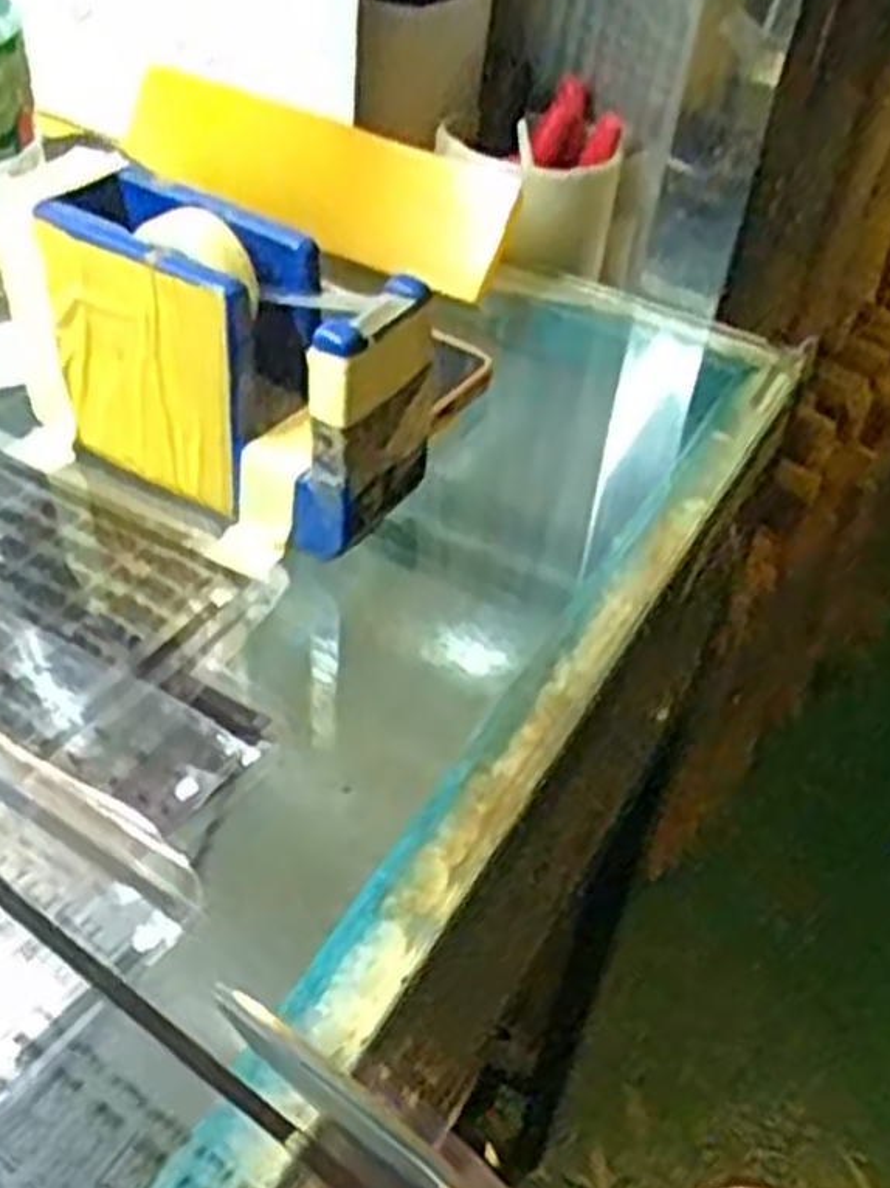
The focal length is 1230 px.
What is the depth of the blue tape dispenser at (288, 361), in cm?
38.1
